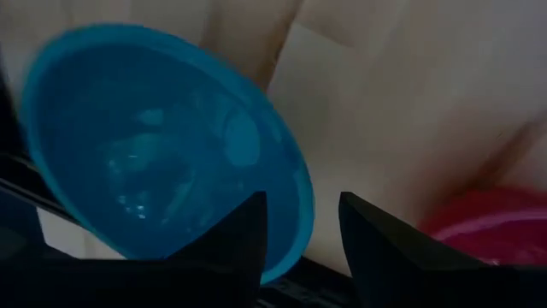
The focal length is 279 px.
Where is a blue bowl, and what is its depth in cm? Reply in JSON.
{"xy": [161, 154], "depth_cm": 18.2}
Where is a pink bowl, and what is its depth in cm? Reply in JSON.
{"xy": [491, 223], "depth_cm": 11.9}
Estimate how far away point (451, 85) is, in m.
0.14
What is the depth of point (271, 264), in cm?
13.8
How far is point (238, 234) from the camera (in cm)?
6.9
